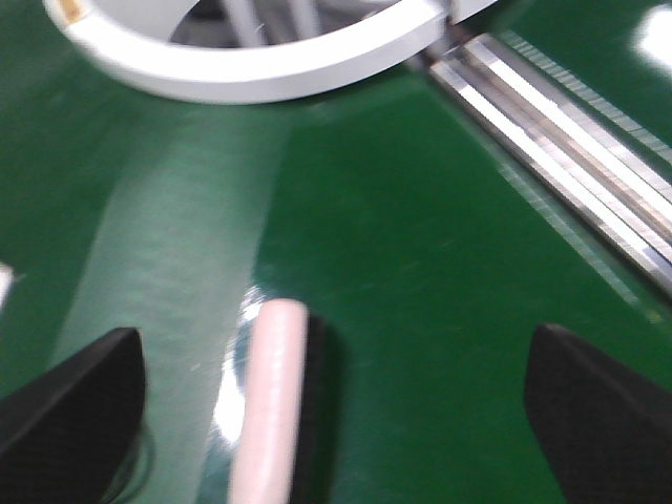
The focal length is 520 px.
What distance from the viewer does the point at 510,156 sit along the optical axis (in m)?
0.451

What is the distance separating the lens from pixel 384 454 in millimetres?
353

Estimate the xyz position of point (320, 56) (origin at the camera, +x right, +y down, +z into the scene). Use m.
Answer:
(-0.014, -0.168, 0.485)

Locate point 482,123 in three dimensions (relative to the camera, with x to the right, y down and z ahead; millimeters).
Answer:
(133, -103, 473)

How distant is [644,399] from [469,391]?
29.2cm

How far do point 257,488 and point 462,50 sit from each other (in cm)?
43.0

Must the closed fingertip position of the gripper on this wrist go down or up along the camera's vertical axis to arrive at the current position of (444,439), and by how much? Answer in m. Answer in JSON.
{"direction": "down", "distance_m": 0.107}

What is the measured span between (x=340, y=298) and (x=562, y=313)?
0.163 metres

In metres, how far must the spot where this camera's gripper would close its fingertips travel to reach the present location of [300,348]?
0.236

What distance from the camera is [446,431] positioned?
355mm

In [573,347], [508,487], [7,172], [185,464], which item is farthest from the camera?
[7,172]

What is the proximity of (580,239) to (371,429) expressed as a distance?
0.704 feet

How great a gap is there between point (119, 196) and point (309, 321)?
22.2 cm

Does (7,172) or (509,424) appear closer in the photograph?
(509,424)

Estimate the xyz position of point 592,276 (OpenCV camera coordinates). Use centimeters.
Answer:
(19.1, 3.0, 38.9)

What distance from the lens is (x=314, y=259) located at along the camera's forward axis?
42.8cm

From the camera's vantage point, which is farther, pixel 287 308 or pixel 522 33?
pixel 522 33

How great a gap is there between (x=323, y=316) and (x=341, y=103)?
0.706 feet

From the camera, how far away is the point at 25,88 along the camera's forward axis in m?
0.575

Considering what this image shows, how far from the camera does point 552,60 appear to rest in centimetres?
49.7

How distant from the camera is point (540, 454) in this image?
34.0cm

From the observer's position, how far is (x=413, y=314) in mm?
395

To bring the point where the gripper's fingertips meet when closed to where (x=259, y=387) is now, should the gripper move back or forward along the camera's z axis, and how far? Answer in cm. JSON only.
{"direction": "forward", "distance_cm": 20.7}

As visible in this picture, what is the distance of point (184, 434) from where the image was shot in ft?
1.234

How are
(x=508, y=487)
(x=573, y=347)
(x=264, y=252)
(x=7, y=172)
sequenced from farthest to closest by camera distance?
(x=7, y=172)
(x=264, y=252)
(x=508, y=487)
(x=573, y=347)

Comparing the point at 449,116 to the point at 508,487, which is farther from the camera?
the point at 449,116

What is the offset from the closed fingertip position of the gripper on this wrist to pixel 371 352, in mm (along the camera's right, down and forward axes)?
(26, 56, 266)
